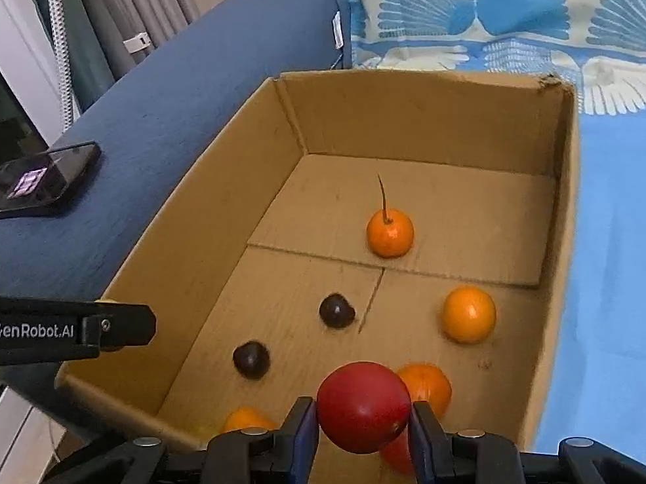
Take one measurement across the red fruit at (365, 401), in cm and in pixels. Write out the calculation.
Real size: about 2.5 cm
Edges: (329, 438), (394, 373)
Apparent size = sqrt((394 - 329)^2 + (438 - 373)^2) = 92 px
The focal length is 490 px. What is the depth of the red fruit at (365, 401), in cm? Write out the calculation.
Distance from the camera = focal length * real size / apparent size = 490 * 2.5 / 92 = 13.3 cm
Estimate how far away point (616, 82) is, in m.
0.516
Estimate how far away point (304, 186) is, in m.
0.478
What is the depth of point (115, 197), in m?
0.366
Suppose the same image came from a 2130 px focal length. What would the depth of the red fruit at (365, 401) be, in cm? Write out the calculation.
Distance from the camera = focal length * real size / apparent size = 2130 * 2.5 / 92 = 57.9 cm
